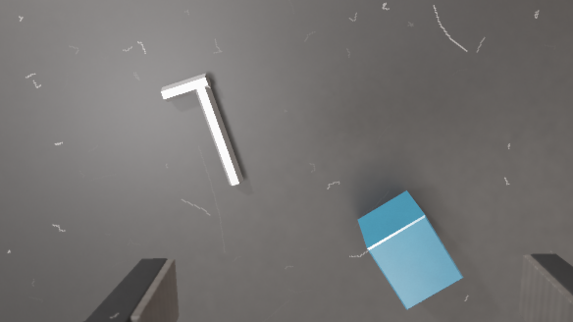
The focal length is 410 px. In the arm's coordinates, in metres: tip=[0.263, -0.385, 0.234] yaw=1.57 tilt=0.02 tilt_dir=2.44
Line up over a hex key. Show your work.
Hex key: pixel (211, 118)
Going straight down, the gripper lands at: (321, 153)
Gap right in the image ≈ -0.063 m
Gap up in the image ≈ 0.023 m
Image right, in the arm's axes = (cos(yaw), sin(yaw)) = (cos(1.57), sin(1.57)) = (0.001, 1.000)
Image up, in the arm's axes = (-sin(yaw), cos(yaw)) = (-1.000, 0.001)
Move = gap right · image right + gap up · image up = -0.063 · (0.001, 1.000) + 0.023 · (-1.000, 0.001) = (-0.023, -0.063) m
Goal = tip + move = (0.263, -0.385) + (-0.023, -0.063) = (0.240, -0.448) m
Length of the move = √((-0.023)² + (-0.063)²) = 0.067 m
Lined up before the move (within 0.02 m)? 0.067 ≥ 0.02, so no
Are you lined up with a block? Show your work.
Block: pixel (408, 250)
Going straight down, the gripper lands at: (321, 153)
Gap right in the image ≈ 0.042 m
Gap up in the image ≈ -0.043 m
Image right, in the arm's axes = (cos(yaw), sin(yaw)) = (cos(1.57), sin(1.57)) = (0.001, 1.000)
Image up, in the arm's axes = (-sin(yaw), cos(yaw)) = (-1.000, 0.001)
Move = gap right · image right + gap up · image up = 0.042 · (0.001, 1.000) + (-0.043) · (-1.000, 0.001) = (0.043, 0.042) m
Goal = tip + move = (0.263, -0.385) + (0.043, 0.042) = (0.306, -0.343) m
Length of the move = √(0.043² + 0.042²) = 0.060 m
Lined up (within 0.02 m)? 0.060 ≥ 0.02, so no
